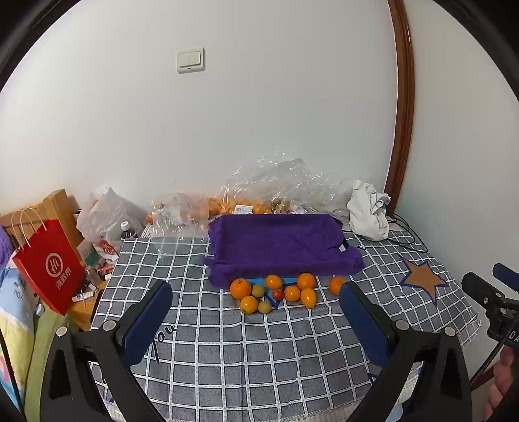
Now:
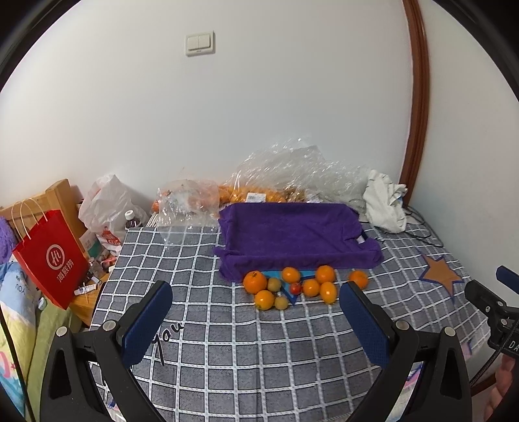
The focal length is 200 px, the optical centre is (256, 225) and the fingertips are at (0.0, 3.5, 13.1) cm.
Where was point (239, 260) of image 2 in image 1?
[227, 269]
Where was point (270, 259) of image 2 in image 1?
[256, 267]
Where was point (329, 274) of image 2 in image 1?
[310, 280]
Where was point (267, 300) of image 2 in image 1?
[251, 304]
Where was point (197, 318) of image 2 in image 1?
[189, 321]
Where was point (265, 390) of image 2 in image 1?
[249, 385]
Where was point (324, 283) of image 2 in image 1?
[304, 289]
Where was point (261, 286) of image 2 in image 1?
[246, 292]
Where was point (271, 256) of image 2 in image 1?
[257, 264]
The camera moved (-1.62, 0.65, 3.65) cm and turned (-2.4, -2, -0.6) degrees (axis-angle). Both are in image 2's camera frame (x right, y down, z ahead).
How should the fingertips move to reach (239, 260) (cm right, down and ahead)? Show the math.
Match in image 1: (227, 269)
Lens distortion: small
Without the rotation = (227, 269) rotated by (2.4, 2, 0.6) degrees = (234, 260)
Parallax in x = 234 - 239 = -5 px, too small to triangulate
Depth: about 36.7 cm
Right of the camera = (x - centre x) * depth / focal length = (239 - 256) * 36.7 / 200 = -3.1 cm
Down from the camera = (y - centre y) * depth / focal length = (260 - 225) * 36.7 / 200 = 6.4 cm
From the fingertips = (right, down, depth) - fingertips = (-3.1, 6.4, 36.7) - (0.0, 3.5, 13.1) = (-3.1, 2.9, 23.6) cm
Is that point where the fingertips would close? no
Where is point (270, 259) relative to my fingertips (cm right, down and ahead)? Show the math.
Match in image 1: (256, 267)
Lens distortion: small
Without the rotation = (256, 267) rotated by (2.4, 2, 0.6) degrees = (263, 258)
Parallax in x = 263 - 270 = -7 px, too small to triangulate
Depth: about 37.5 cm
Right of the camera = (x - centre x) * depth / focal length = (270 - 256) * 37.5 / 200 = 2.6 cm
Down from the camera = (y - centre y) * depth / focal length = (259 - 225) * 37.5 / 200 = 6.4 cm
From the fingertips = (right, down, depth) - fingertips = (2.6, 6.4, 37.5) - (0.0, 3.5, 13.1) = (2.6, 2.9, 24.4) cm
Is that point where the fingertips would close? no
